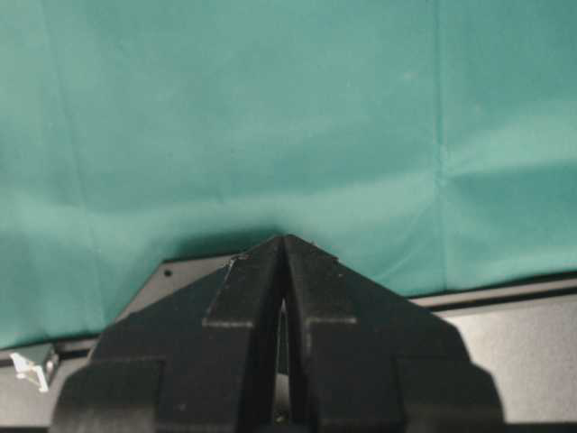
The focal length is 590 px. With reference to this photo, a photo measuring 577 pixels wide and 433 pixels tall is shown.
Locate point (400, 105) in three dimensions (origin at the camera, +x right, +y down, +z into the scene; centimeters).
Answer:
(7.3, -7.5, 37.1)

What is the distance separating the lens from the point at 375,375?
78mm

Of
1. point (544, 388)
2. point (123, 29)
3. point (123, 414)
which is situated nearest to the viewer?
point (123, 414)

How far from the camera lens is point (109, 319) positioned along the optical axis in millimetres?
405

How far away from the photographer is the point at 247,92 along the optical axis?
0.362 metres

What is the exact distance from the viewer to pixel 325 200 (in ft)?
1.272

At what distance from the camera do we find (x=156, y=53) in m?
0.351

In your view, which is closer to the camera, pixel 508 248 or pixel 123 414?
pixel 123 414

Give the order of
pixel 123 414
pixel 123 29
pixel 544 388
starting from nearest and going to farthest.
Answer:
pixel 123 414, pixel 123 29, pixel 544 388

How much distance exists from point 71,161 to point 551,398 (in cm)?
39.3

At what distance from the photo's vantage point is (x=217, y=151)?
14.64 inches

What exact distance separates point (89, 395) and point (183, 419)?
0.043ft

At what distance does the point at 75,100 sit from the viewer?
0.356 m

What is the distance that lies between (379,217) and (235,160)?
0.339 feet

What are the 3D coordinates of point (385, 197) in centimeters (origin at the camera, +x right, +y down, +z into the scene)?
(6.7, -1.8, 39.0)

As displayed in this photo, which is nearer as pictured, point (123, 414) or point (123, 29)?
point (123, 414)

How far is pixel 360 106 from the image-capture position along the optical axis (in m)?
0.369

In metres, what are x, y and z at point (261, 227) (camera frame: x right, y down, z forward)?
(-0.016, 0.002, 0.390)

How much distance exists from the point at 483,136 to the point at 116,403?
0.349 meters

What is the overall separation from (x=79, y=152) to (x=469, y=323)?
0.293 metres

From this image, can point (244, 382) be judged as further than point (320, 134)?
No

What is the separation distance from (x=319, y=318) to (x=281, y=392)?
0.810 ft

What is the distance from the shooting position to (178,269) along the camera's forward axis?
376 mm
